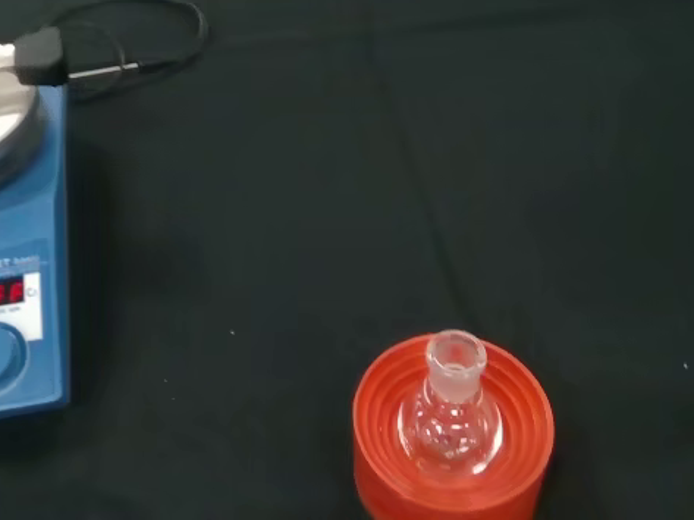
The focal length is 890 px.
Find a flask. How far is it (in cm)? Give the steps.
Pixel: (454, 420)
Edge pixels: (397, 418), (490, 395)
Span in the image = √((490 − 397)² + (418 − 395)²) = 96 px
Physical span ≈ 4.6 cm
Depth = focal length × physical span ÷ span in the image = 890 × 4.6 ÷ 96 = 42.6 cm
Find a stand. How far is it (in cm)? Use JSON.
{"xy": [520, 451], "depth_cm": 42.4}
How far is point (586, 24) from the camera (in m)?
0.752
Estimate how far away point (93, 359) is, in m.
0.523
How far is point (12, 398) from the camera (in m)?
0.468
